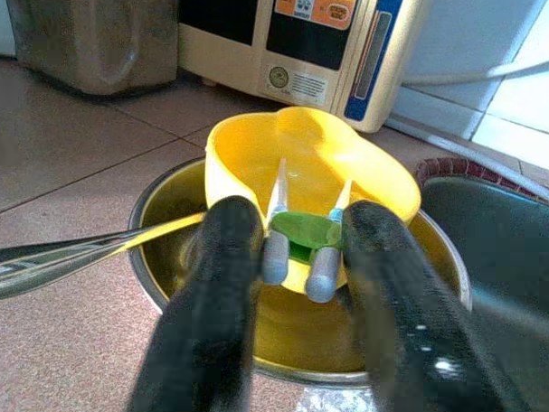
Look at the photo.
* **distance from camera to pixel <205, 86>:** 395 millimeters.
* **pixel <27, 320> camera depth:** 146 millimeters.
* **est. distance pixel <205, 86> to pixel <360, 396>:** 349 millimeters.
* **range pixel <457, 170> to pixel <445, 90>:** 114 millimeters.
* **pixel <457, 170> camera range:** 373 millimeters.
